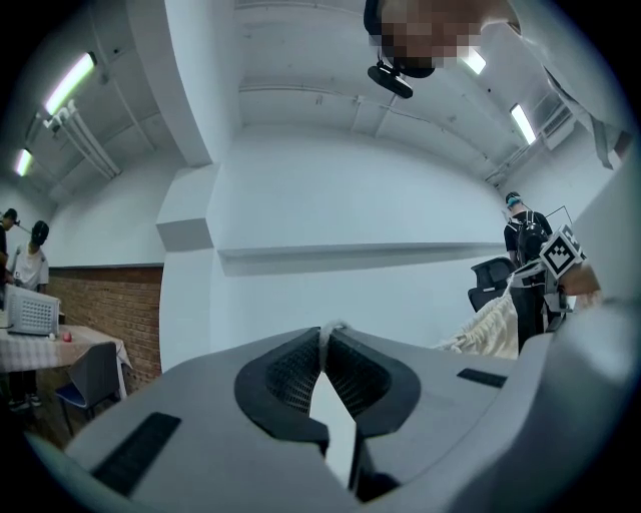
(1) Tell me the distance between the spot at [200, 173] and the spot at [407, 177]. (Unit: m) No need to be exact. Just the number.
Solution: 2.07
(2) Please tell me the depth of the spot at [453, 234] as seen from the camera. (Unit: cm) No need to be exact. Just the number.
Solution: 136
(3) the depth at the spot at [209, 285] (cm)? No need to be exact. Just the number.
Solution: 82
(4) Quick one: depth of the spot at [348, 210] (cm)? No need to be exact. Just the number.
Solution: 120
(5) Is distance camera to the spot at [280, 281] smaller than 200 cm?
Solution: Yes
